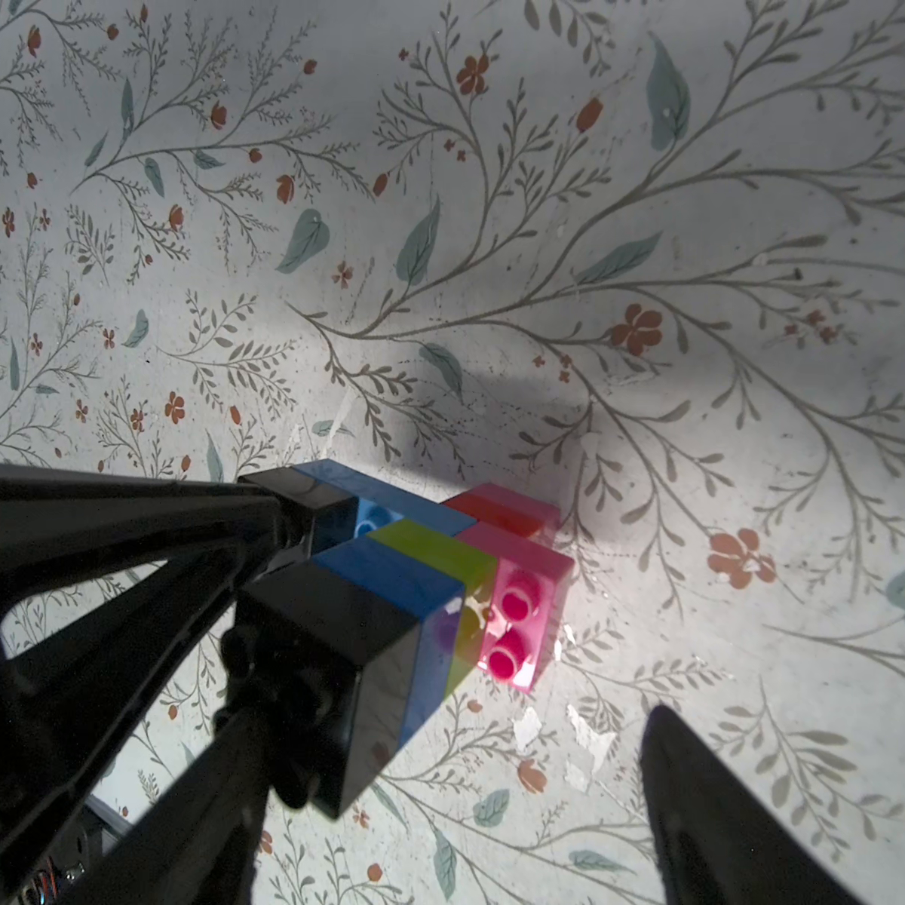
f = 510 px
[INFO] lateral move to align with the lime green brick at [430, 548]: left 1 cm
[INFO] remaining fingertip advance to the lime green brick at [430, 548]: 4 cm
